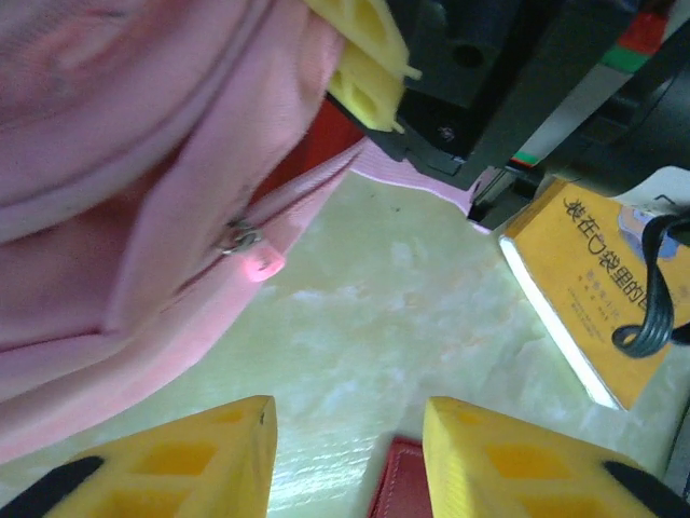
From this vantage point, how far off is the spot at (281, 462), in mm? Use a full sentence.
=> Relative to the camera, the spot at (281, 462) sits at a depth of 208 mm.
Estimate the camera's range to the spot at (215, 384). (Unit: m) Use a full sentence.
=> The camera is separated from the spot at (215, 384) by 0.198 m.
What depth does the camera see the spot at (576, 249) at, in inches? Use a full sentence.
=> The spot at (576, 249) has a depth from the camera of 10.6 in.
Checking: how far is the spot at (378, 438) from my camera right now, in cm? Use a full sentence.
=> The range from the camera to the spot at (378, 438) is 22.9 cm.
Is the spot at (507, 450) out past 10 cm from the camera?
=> No.
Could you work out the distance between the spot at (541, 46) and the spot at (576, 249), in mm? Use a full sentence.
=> The direct distance between the spot at (541, 46) and the spot at (576, 249) works out to 239 mm.
